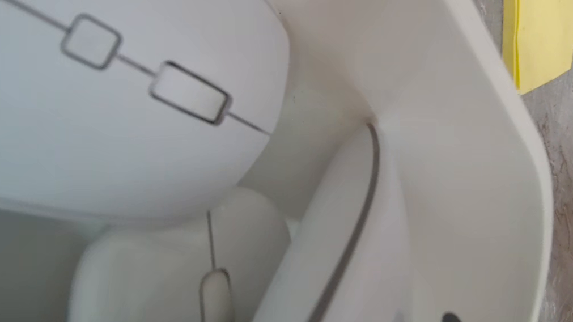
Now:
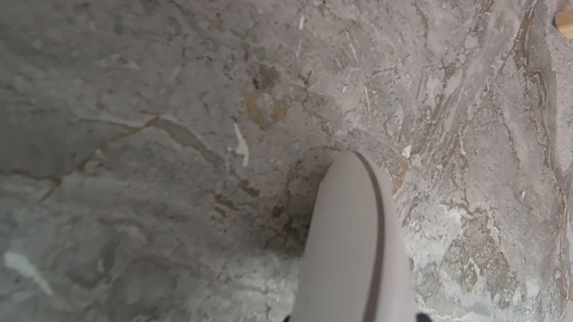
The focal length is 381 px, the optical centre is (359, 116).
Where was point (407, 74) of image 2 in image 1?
out of view
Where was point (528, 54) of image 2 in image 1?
out of view
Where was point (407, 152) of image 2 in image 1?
out of view
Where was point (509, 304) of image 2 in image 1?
out of view
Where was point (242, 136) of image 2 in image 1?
out of view
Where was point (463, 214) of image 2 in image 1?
out of view
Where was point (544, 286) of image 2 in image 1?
out of view
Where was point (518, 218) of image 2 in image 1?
out of view
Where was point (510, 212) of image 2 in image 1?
out of view
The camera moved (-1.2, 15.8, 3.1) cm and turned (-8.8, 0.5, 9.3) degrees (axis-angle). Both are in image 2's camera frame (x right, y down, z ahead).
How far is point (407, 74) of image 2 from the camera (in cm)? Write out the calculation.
Match in image 1: out of view, so can't triangulate
Estimated depth ≈ 16.5 cm
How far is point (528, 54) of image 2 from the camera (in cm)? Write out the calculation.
Match in image 1: out of view, so can't triangulate
Estimated depth ≈ 24.5 cm
